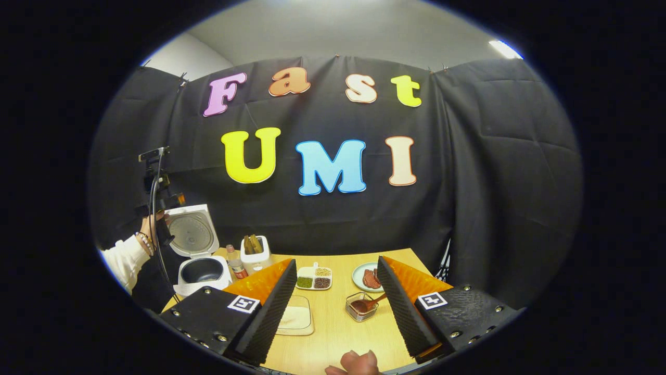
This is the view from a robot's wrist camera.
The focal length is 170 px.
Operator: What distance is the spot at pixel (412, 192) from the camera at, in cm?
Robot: 81.2 centimetres.
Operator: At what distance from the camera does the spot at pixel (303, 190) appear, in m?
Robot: 0.767 metres.
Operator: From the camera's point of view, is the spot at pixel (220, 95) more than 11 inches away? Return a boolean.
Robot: True
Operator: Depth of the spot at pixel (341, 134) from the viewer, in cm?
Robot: 74.5 centimetres.
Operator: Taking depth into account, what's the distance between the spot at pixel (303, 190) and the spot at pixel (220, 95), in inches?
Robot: 30.8 inches.
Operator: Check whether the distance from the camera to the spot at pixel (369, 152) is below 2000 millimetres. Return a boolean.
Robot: True
